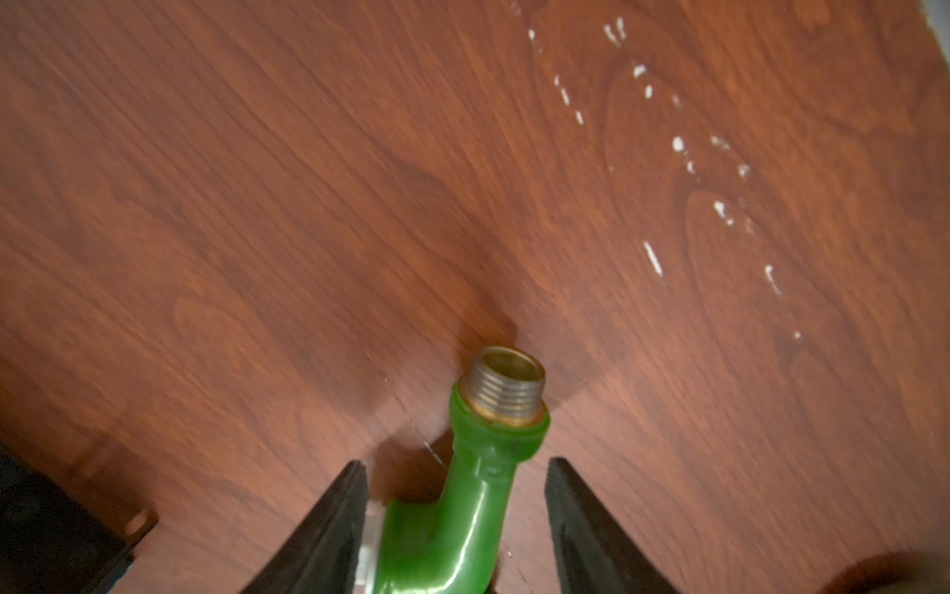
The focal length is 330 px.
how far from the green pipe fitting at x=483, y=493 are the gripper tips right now 0.7 centimetres.
